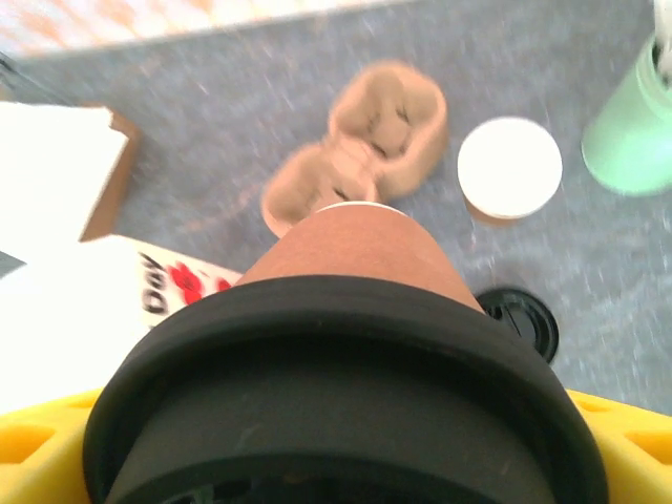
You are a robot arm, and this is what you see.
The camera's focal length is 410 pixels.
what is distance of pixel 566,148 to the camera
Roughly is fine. About 46 centimetres
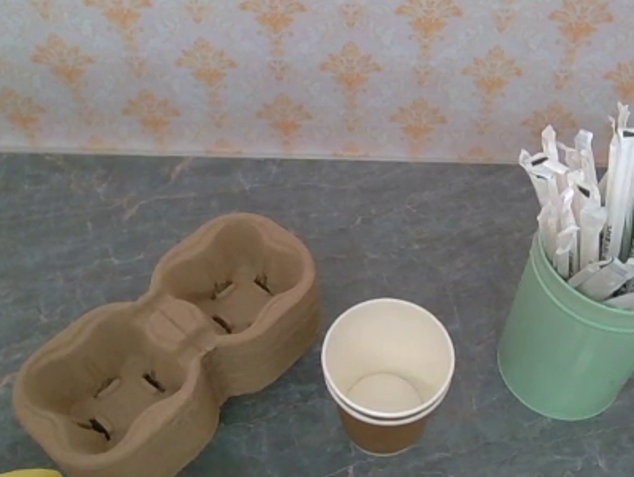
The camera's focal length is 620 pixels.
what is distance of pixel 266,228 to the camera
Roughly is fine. About 48 centimetres
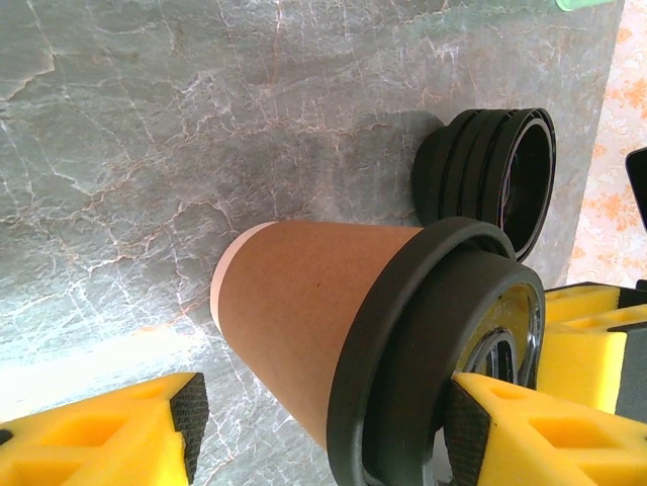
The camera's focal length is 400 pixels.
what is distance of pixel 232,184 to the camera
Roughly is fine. About 16 centimetres
